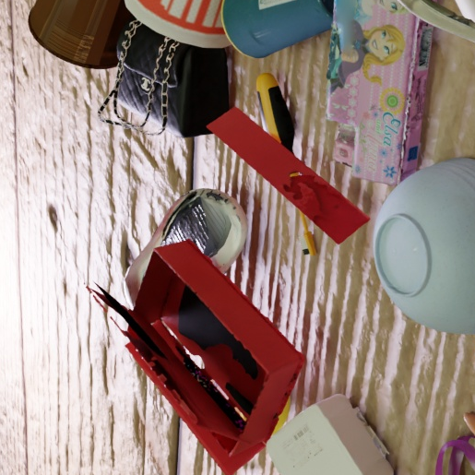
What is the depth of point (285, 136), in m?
0.86
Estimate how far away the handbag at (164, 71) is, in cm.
96.0
